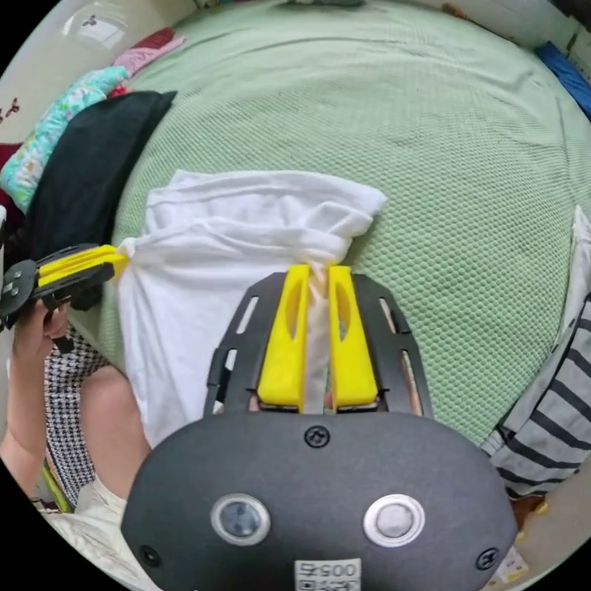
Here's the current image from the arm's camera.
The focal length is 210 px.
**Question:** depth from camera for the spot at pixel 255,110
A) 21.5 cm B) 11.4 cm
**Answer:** A

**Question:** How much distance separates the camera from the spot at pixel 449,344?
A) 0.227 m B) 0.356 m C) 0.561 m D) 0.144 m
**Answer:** D

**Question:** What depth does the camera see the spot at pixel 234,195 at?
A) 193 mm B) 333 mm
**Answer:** A

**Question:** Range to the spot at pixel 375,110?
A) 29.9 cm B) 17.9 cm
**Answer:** B

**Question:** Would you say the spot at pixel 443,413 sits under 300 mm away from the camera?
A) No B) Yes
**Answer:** B

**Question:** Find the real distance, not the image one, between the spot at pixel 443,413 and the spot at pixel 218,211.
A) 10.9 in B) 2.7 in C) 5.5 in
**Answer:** A

